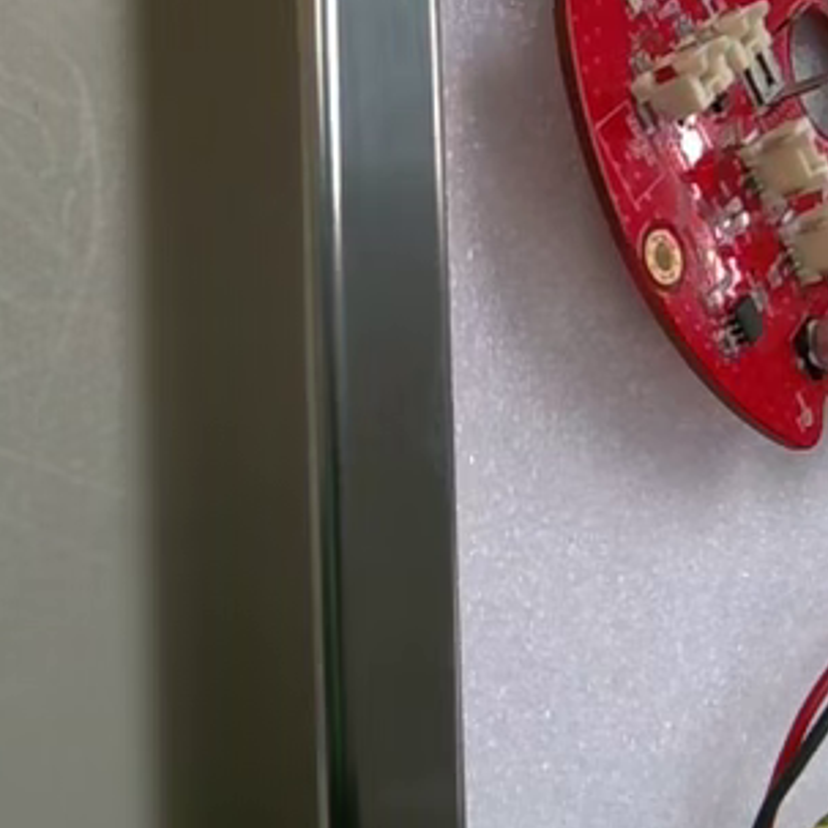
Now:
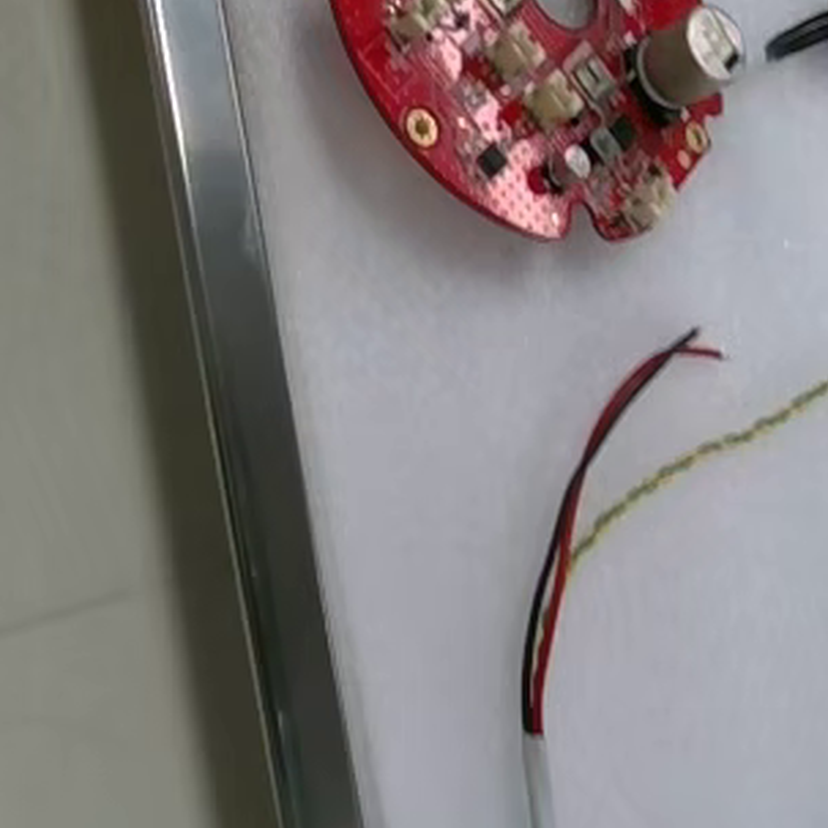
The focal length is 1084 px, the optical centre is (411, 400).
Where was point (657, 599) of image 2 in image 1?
out of view
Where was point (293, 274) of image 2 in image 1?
hidden
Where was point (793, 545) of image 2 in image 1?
out of view
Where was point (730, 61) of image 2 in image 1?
out of view
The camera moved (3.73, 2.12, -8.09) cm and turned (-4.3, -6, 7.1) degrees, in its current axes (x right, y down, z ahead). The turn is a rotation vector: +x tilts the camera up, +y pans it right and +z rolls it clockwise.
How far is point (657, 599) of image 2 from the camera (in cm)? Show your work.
In image 1: out of view, so can't triangulate
Depth ≈ 24.1 cm
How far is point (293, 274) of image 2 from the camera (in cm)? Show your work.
In image 1: hidden, so can't triangulate
Depth ≈ 20.3 cm
